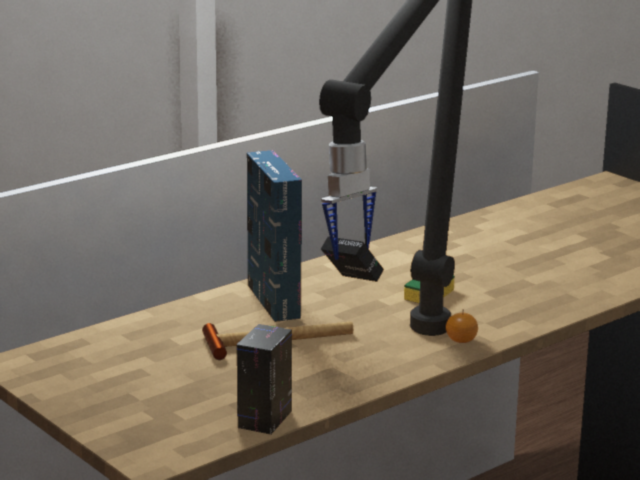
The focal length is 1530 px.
From the viewpoint of this photo, the hammer at 298,333 is 2.88 metres away.
The depth of the box at 274,234 is 2.90 metres.
The distance from the camera to the point at 369,262 is 2.56 metres.
Straight-line distance, the point at 297,338 to the box at 274,234: 0.20 metres.
Given the point at 296,274 and the point at 189,0, the farther one from the lens is the point at 189,0.
The distance from the camera to the point at 189,25 comes out to 5.11 metres.
